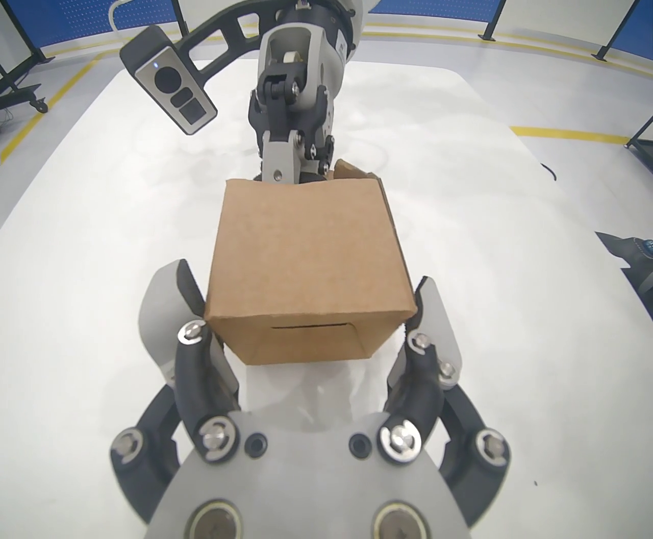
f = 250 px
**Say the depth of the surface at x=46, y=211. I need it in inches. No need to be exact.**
9

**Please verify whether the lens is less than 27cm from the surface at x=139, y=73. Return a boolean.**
True

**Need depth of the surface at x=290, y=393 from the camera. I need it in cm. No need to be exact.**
15

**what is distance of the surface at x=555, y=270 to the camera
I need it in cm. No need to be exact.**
20

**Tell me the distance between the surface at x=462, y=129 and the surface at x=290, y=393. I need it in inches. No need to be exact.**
15

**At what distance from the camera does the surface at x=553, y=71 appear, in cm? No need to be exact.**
190

